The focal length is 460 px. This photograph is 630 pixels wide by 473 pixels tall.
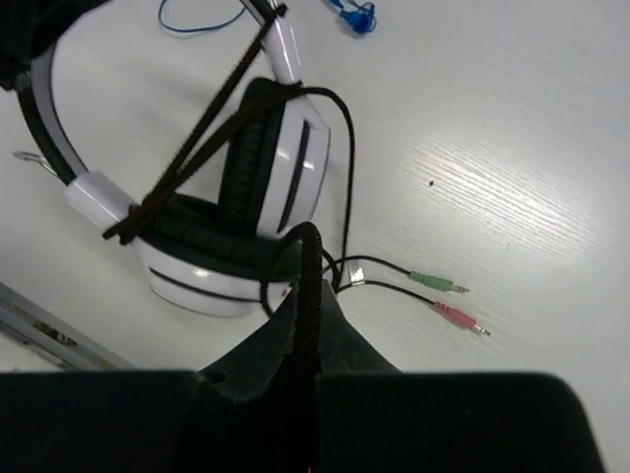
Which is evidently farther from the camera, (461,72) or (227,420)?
(461,72)

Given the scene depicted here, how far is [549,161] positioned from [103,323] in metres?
0.397

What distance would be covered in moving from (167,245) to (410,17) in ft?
0.941

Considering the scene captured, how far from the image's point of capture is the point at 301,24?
0.392m

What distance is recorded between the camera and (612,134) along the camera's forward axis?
0.363 meters

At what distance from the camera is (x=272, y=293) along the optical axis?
10.26 inches

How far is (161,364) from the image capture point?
0.386 metres

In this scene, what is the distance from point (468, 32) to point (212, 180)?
25.1 centimetres

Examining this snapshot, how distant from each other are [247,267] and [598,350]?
293 mm

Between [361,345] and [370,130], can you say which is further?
[370,130]

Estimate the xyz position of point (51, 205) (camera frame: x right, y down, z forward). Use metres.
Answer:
(-0.230, -0.027, 0.402)

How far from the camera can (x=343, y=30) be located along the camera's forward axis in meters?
0.388

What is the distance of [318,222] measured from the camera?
38.1 centimetres

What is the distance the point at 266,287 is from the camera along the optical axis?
0.821 ft

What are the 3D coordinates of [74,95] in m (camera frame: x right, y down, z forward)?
(-0.213, -0.125, 0.406)

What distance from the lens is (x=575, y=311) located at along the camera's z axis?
35.8cm

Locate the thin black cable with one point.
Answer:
[306,251]

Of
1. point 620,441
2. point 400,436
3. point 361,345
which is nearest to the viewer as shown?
point 400,436
